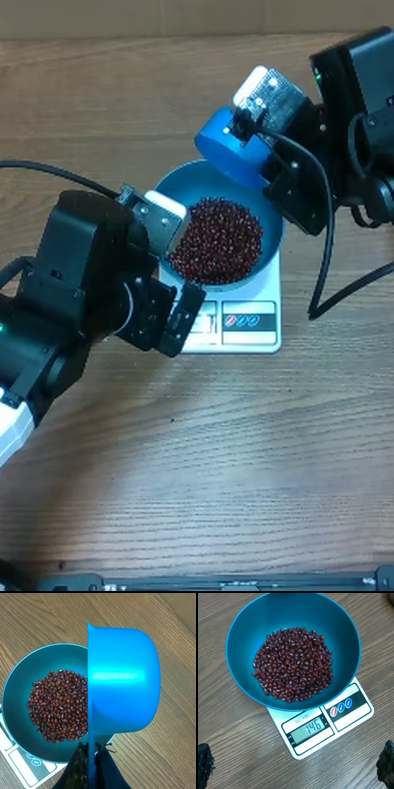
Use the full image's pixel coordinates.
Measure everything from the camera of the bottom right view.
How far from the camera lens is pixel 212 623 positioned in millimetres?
343

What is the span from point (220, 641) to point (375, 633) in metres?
0.297

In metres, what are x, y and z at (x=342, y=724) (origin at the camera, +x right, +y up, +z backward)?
(0.074, -0.054, -0.281)

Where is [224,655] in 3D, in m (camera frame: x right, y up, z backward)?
(-0.131, 0.065, -0.326)

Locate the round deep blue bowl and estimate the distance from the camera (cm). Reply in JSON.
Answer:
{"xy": [241, 642], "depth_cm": 24.8}

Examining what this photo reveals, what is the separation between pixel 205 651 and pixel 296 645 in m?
0.181

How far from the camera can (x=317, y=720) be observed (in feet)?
0.918

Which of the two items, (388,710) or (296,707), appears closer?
(296,707)

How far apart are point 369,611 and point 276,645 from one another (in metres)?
0.219

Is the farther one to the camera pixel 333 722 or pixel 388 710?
pixel 388 710

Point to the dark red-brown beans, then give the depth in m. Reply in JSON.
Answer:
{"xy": [294, 661], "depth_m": 0.257}

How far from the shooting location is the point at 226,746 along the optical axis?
0.285 meters

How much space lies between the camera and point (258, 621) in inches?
10.28

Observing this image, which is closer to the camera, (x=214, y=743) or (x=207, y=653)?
(x=214, y=743)

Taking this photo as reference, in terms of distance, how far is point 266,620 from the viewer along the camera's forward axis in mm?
271

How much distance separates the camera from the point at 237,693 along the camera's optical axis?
308 mm

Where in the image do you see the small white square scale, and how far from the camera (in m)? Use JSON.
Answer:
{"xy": [311, 726], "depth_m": 0.278}

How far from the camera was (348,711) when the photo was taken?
28.5 cm

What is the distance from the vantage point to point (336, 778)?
275 mm

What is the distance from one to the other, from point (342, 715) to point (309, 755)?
3.26 inches
